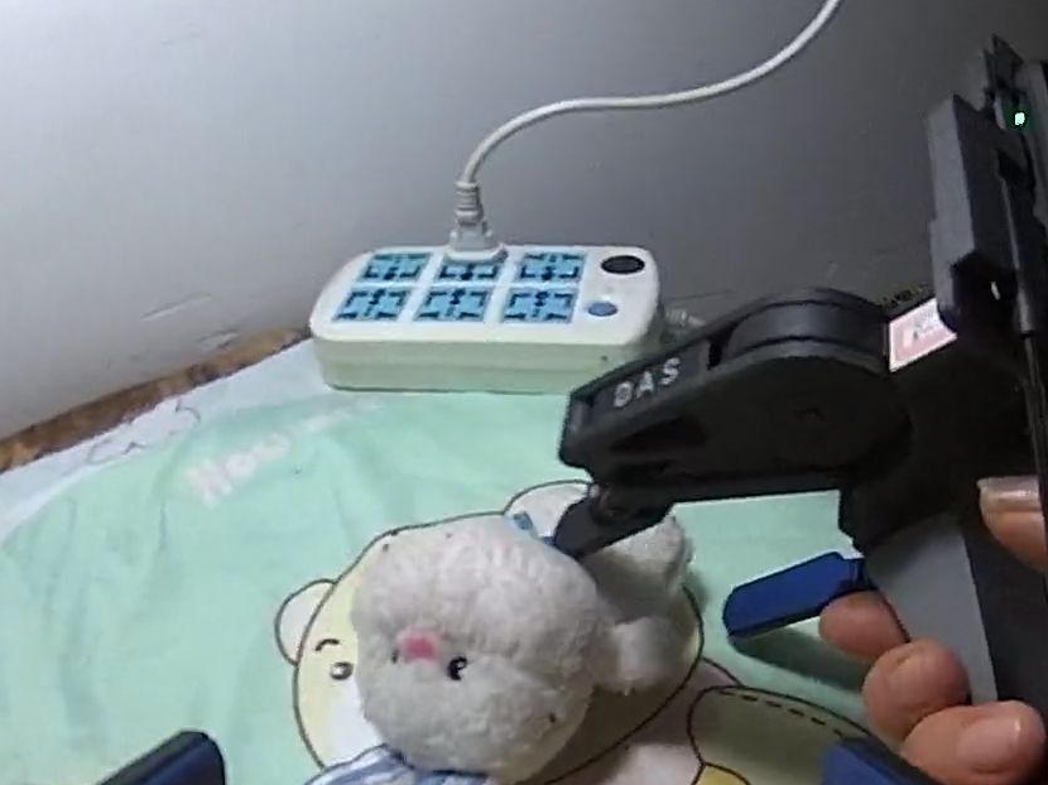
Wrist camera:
Q1. Under the rule 'ignore the power strip unless it is the farther of it and the bunny from the lens', is the power strip ignored?
A1. No.

Q2. Would it be incorrect to say the bunny sits farther from the lens than the power strip?
A2. Yes.

